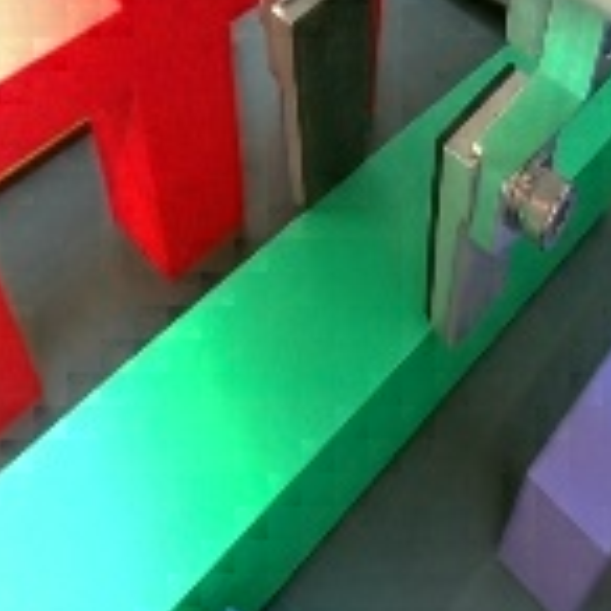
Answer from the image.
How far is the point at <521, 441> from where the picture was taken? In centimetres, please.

17.1 cm

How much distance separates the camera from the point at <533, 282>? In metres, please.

0.190 m

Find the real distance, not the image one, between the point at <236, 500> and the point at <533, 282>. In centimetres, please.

10.7 cm

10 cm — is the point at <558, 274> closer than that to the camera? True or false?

false

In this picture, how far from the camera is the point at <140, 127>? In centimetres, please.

16.9 cm

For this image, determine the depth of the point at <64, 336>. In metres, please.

0.190 m

